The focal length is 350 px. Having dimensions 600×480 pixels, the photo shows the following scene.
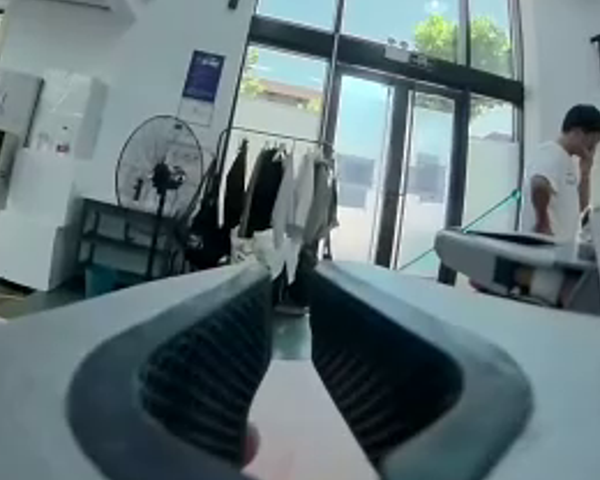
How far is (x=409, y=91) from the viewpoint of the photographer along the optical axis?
3.490 metres

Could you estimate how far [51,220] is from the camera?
2.284 meters

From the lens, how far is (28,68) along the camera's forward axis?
2413 millimetres

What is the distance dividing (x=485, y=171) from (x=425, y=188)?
0.852 meters

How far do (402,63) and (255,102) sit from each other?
5.593ft

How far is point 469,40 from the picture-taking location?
3510mm

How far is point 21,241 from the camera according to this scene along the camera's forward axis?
7.433 feet

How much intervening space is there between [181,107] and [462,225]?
3.254 metres

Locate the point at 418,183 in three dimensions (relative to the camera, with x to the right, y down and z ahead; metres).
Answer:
(1.297, -0.561, 3.701)

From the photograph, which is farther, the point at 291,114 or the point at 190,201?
the point at 291,114

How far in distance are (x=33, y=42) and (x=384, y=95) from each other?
11.907 feet

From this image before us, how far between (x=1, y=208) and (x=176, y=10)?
227.9cm

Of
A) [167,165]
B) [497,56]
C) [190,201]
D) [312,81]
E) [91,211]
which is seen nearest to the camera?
[167,165]

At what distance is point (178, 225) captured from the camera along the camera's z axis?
9.381 ft

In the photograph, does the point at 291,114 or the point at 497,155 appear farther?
the point at 497,155

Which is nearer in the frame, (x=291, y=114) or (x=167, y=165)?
(x=167, y=165)

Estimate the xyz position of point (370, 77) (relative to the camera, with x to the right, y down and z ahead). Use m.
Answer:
(0.775, -1.681, 3.359)

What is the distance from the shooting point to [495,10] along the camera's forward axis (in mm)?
3589

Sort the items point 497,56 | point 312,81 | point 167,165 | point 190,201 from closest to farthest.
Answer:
point 167,165 < point 190,201 < point 312,81 < point 497,56

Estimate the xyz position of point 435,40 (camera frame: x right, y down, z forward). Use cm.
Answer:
(165.2, -223.3, 344.8)

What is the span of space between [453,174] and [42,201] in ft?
12.944

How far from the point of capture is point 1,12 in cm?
234.3

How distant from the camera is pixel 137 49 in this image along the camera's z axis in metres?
2.581
